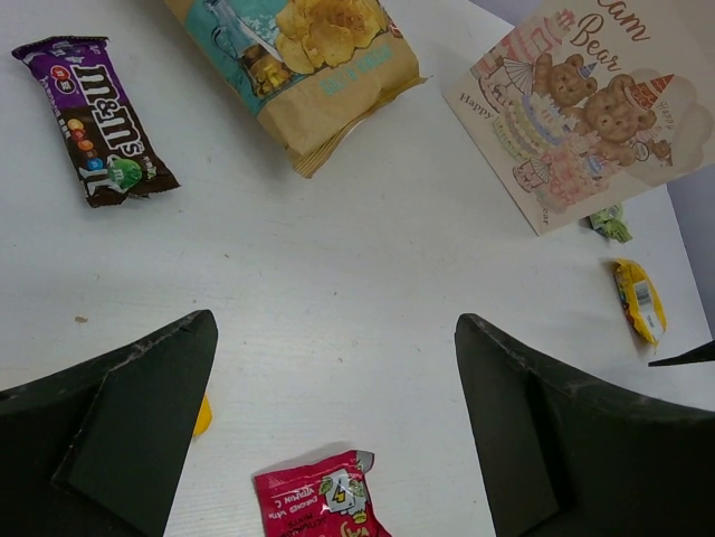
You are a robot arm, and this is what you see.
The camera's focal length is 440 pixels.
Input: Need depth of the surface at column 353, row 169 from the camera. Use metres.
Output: 0.424
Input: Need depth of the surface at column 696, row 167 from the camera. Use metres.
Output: 0.397
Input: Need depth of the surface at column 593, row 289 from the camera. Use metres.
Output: 0.562
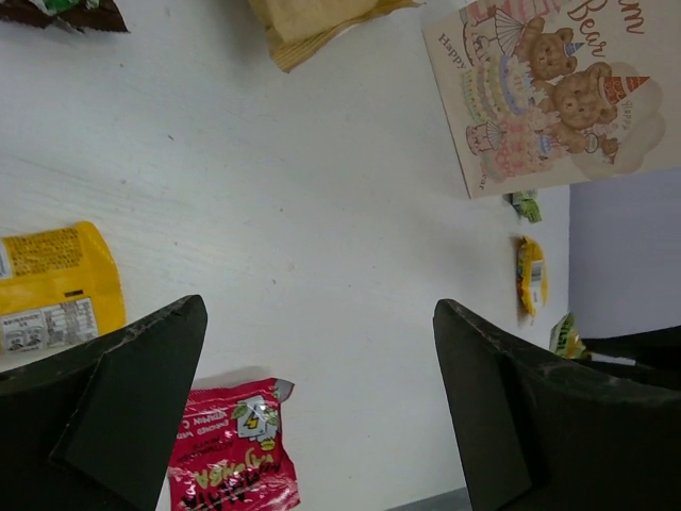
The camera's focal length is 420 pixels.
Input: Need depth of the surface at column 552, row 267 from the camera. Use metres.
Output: 0.720
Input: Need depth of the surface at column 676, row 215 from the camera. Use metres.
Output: 0.731
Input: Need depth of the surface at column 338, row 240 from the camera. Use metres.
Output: 0.365
